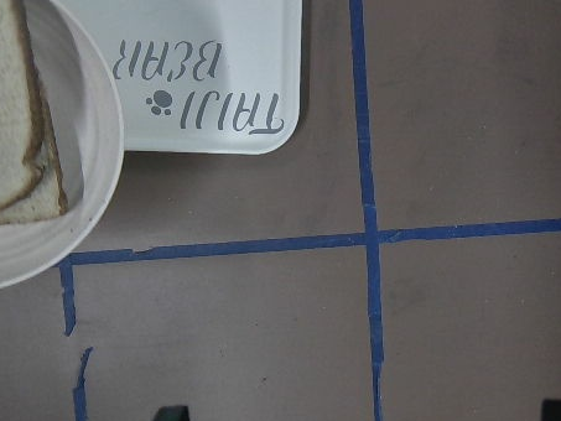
Straight-line distance, the surface at (275,21) to the surface at (224,198): 5.6 in.
The camera sees the surface at (115,234) at a depth of 18.4 in.
distance from the surface at (229,349) to the surface at (334,162) is roughly 6.8 in
distance from the surface at (436,285) to the surface at (468,165) is roughly 3.9 in
The estimated depth of the surface at (334,162) from the camera is 17.7 in.
From where the picture was taken, the surface at (275,21) is about 17.4 in away.
The surface at (436,285) appears at a camera distance of 17.8 in.
